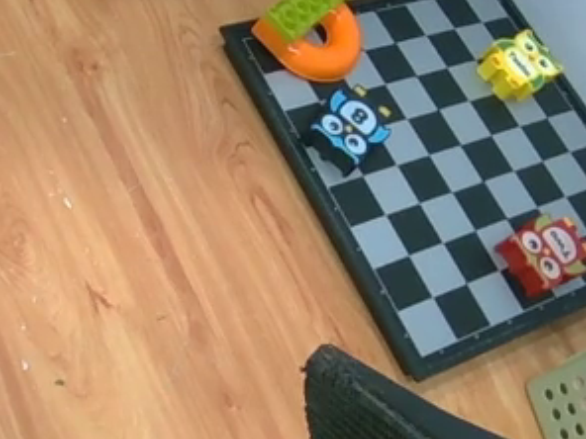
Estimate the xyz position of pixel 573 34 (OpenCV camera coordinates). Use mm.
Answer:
(242, -165, 853)

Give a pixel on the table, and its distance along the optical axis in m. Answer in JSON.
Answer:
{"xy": [50, 368], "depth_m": 0.529}

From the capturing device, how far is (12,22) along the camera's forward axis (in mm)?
638

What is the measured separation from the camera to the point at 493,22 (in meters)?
0.853

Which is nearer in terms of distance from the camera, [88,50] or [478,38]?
[88,50]

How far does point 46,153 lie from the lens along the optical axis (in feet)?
1.966

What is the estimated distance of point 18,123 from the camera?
600mm

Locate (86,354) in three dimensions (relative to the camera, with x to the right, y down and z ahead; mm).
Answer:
(-135, 89, 545)

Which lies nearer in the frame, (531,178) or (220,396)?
(220,396)

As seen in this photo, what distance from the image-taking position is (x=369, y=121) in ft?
2.290

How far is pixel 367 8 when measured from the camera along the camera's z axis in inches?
31.08

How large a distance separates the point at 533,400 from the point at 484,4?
1.229 feet

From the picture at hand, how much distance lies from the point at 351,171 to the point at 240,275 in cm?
12.6

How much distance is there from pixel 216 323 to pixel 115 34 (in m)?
0.251

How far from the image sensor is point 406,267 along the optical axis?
674 millimetres

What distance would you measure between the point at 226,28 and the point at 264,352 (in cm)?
27.0

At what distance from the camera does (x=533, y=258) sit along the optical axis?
0.711m

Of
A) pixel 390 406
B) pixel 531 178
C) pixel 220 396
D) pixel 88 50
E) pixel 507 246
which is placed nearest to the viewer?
pixel 390 406
